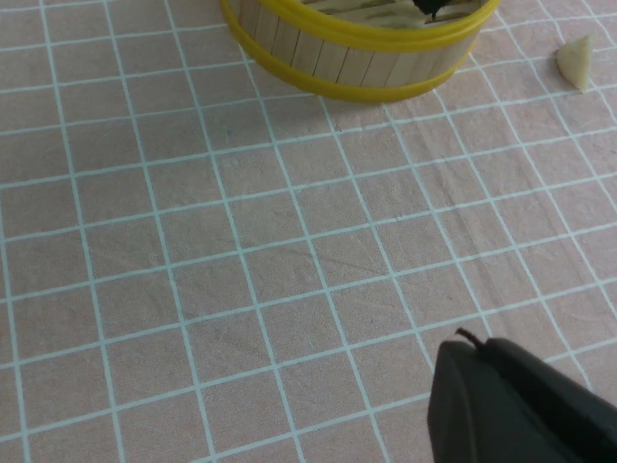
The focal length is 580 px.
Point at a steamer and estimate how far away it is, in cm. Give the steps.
Location: (348, 61)
Edge pixels: (245, 51), (470, 51)
Span in the image = 470 − 245 = 225 px
Physical span ≈ 17.8 cm
Distance from the camera = focal length × physical span ÷ span in the image = 580 × 17.8 ÷ 225 = 45.9 cm
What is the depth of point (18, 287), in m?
0.351
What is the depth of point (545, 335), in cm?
39.3
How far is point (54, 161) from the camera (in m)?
0.395
